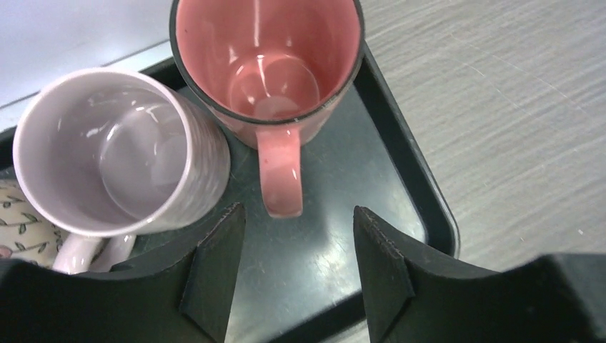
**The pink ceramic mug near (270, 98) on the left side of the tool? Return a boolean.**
True

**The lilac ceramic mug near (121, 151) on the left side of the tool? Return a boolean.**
True

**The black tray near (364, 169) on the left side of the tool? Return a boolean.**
False

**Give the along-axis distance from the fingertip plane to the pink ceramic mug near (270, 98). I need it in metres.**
0.11 metres or so.

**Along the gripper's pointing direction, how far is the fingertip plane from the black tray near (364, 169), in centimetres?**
8 centimetres along the approach axis.

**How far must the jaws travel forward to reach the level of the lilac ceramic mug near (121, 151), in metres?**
Approx. 0.08 metres.

